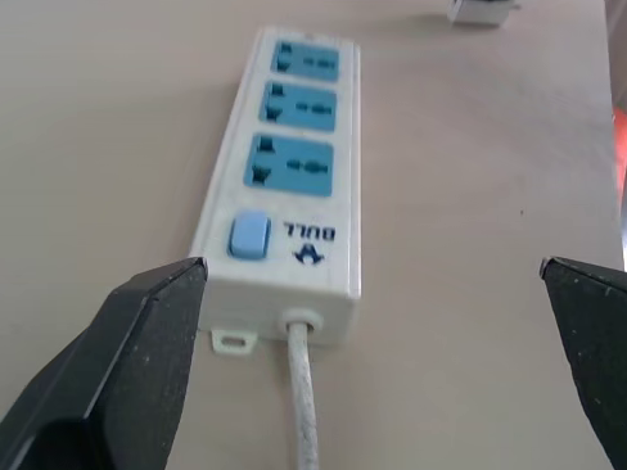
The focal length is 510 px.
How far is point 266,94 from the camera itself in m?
0.222

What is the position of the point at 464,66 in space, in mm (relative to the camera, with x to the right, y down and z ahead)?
(101, -113, 336)

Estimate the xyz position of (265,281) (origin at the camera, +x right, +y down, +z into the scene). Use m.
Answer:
(-0.015, 0.015, 0.158)

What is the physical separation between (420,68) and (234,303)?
22.8 centimetres

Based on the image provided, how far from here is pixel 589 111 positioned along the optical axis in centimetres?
31.8

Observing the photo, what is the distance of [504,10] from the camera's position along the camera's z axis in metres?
0.371

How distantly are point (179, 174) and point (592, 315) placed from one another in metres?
0.194

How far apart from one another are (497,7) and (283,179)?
27.3 cm

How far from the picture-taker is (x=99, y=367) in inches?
2.52

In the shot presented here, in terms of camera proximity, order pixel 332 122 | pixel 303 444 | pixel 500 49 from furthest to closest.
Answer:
pixel 500 49 → pixel 332 122 → pixel 303 444

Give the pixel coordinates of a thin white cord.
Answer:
[303,442]

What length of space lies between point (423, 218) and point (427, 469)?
114 millimetres

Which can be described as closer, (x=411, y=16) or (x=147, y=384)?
(x=147, y=384)

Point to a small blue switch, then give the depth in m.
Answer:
(247, 234), 0.164 m

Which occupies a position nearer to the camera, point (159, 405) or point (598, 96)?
point (159, 405)

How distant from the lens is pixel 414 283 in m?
0.210

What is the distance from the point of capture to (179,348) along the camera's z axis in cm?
8.7

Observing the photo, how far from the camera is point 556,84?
335 mm

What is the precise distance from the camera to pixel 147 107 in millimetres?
267
